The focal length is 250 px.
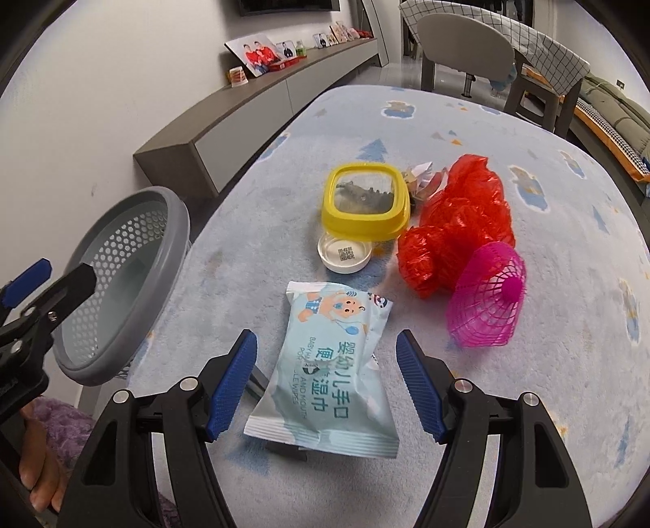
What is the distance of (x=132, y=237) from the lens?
311mm

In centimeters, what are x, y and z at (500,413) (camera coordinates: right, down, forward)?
(6.0, 4.7, 6.1)

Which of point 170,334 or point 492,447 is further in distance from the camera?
point 170,334

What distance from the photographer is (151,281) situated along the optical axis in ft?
0.575

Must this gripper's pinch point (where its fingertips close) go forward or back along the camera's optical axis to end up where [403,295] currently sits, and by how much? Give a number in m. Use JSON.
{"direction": "forward", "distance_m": 0.041}

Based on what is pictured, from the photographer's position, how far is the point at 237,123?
622 millimetres

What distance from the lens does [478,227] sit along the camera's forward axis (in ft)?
0.418

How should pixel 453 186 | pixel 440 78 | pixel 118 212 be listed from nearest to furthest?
pixel 453 186 < pixel 118 212 < pixel 440 78

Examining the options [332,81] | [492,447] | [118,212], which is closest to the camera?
[492,447]

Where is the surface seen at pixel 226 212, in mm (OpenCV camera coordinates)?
(-102, -66, 235)

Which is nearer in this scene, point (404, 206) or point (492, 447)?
point (492, 447)

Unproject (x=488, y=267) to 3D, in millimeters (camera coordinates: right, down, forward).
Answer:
(95, -6, 124)

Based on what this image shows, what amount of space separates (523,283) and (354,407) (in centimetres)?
15.0

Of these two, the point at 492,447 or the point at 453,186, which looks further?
the point at 453,186

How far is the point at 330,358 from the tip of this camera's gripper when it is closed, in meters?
0.020

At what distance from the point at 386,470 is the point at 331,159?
292 millimetres

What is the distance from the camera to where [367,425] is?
0.096 meters

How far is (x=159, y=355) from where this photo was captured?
162mm

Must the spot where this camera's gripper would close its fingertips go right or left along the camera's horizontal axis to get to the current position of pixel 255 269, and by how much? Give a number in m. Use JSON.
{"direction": "left", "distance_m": 0.057}

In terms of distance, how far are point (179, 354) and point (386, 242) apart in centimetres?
18.5

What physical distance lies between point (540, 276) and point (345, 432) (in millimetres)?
205

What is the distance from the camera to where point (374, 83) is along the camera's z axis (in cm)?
166.1

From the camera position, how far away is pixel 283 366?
0.111 meters

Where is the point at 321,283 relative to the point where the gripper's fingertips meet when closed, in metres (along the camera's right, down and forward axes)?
(-0.004, -0.032, 0.052)

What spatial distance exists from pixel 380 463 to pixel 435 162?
0.956 ft

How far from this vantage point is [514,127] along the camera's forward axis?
30.5cm

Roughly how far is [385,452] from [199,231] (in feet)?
3.151
